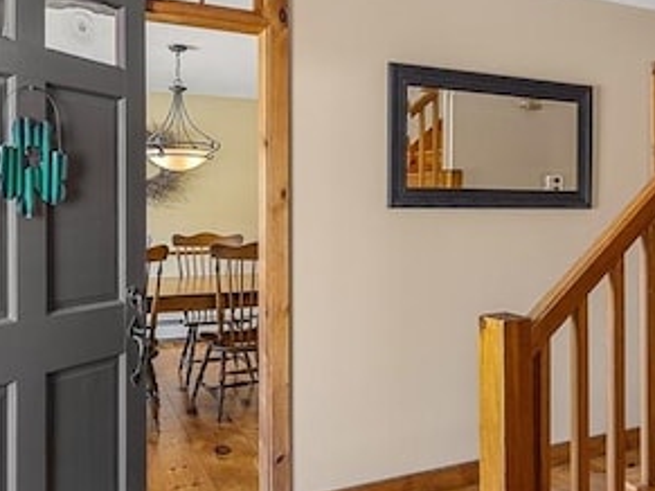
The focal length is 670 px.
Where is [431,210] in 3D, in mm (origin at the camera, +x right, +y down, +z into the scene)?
(453, -156, 2899)

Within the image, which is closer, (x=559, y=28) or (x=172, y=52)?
(x=559, y=28)

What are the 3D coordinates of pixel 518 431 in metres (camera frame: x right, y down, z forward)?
(0.42, 0.40, 1.47)

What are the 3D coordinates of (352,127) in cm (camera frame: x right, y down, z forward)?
(10, -49, 273)

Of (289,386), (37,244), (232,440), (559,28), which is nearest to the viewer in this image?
(37,244)

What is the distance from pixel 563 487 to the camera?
116 inches

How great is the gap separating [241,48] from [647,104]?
2.69m

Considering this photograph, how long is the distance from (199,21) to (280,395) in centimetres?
145

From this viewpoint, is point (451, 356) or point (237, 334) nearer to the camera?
point (451, 356)

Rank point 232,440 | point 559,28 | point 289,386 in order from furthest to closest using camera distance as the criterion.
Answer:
point 232,440
point 559,28
point 289,386

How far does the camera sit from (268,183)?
8.45 feet

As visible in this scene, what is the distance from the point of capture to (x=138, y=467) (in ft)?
7.72

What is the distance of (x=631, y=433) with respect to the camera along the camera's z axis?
335 centimetres

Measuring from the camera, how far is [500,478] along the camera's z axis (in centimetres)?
146

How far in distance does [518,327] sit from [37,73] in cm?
150

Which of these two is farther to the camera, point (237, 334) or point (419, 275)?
point (237, 334)

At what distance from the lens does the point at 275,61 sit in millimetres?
2573

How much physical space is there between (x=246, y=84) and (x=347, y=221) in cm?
360

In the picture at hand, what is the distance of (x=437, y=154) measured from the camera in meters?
2.91

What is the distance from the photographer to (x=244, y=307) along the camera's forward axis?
4.29 meters

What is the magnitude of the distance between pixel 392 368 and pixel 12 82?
179cm

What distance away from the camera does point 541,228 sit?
3.16 m

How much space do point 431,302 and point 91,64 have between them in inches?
65.2
